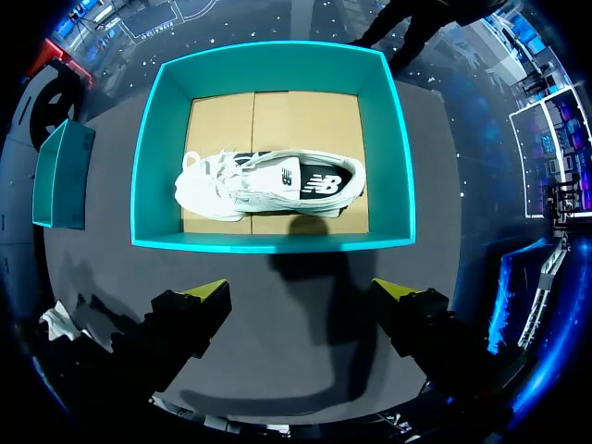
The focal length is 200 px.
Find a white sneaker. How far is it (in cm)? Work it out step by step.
Location: (227, 185)
Opposite edges: (269, 152), (270, 211)
Size in pixels = √((270 − 269)² + (211 − 152)²) = 59 px
True size ≈ 7.5 cm
Distance = focal length × true size ÷ size in pixels = 200 × 7.5 ÷ 59 = 25.4 cm
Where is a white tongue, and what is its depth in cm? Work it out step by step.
Location: (278, 175)
Opposite edges: (245, 178), (300, 178)
Size in pixels = 300 − 245 = 55 px
True size ≈ 6.9 cm
Distance = focal length × true size ÷ size in pixels = 200 × 6.9 ÷ 55 = 25.1 cm
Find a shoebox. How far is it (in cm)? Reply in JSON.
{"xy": [264, 96], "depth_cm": 33.9}
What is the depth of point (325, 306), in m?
0.342
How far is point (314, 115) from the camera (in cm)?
34.4
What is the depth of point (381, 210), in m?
0.296
